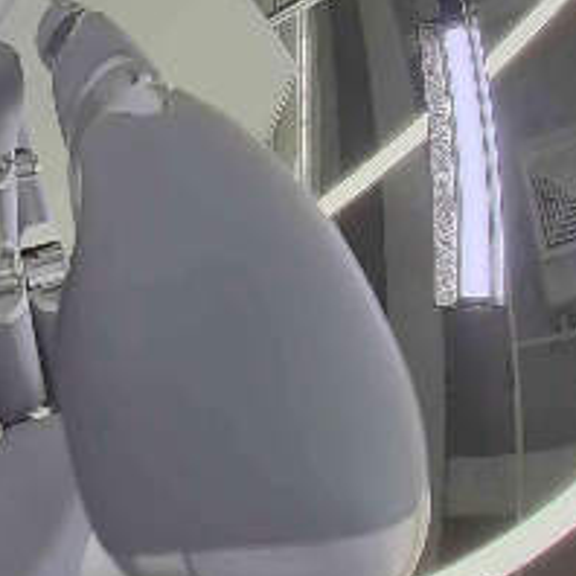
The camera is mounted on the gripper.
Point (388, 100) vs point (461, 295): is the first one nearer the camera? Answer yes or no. no
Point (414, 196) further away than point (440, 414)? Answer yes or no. yes
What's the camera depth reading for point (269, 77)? about 1.55 m
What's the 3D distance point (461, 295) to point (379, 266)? about 2.08 m
